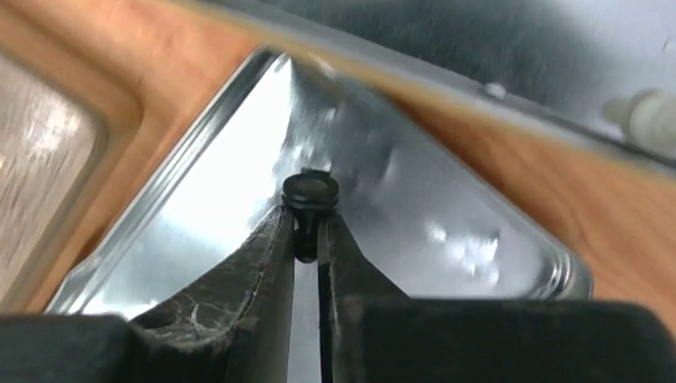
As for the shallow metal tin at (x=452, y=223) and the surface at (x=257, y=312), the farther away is the shallow metal tin at (x=452, y=223).
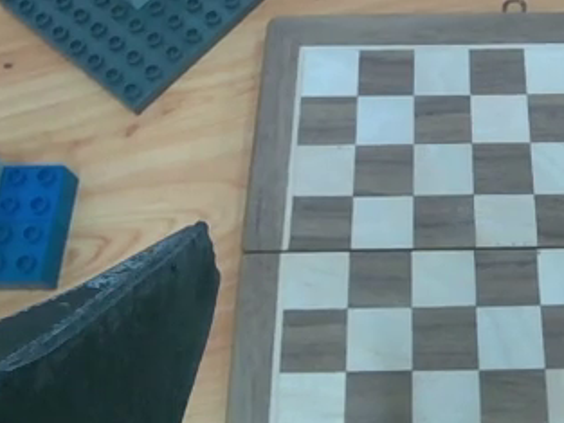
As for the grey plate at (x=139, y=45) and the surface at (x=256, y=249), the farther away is the grey plate at (x=139, y=45).
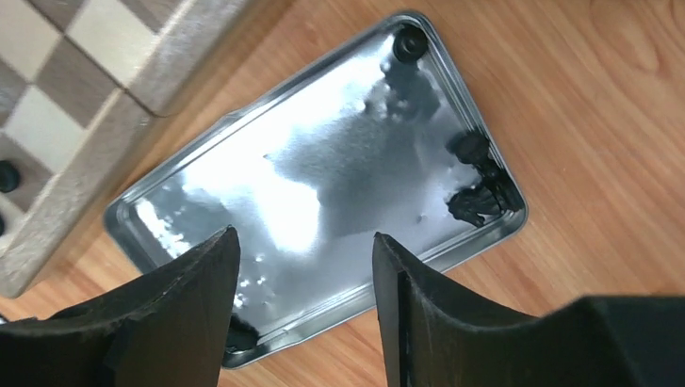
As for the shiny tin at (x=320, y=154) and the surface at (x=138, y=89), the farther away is the shiny tin at (x=320, y=154).
